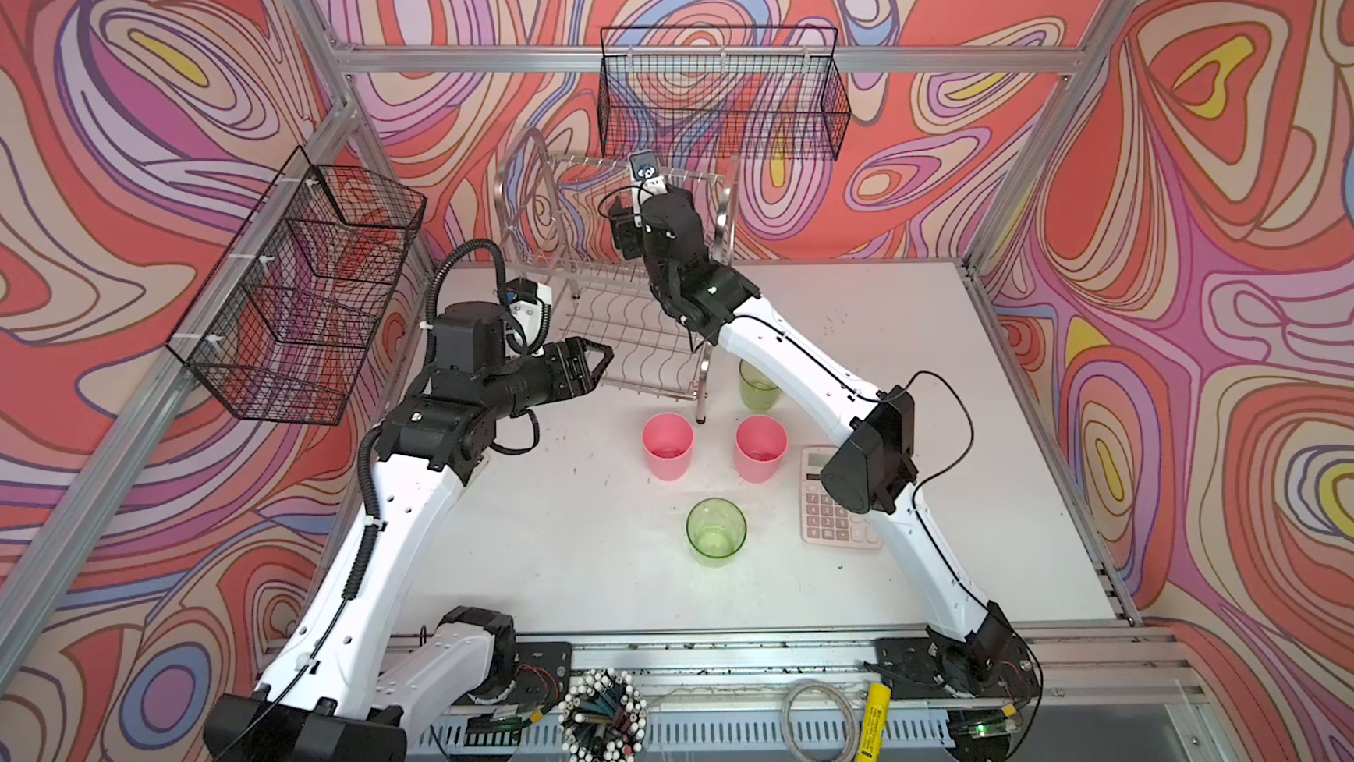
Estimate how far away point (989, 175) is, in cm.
113.1
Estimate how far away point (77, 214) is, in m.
0.532
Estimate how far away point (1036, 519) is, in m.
0.896
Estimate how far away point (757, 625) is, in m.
0.796
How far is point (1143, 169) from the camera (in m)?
0.825
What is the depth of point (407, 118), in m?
1.014
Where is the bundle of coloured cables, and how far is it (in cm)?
(603, 703), 60.1 cm
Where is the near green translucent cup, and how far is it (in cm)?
(717, 526), 86.0 cm
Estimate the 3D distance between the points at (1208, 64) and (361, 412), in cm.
135.8
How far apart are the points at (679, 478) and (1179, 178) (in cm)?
82.0
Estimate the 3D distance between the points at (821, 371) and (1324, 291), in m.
0.521
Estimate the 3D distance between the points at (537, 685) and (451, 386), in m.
0.445
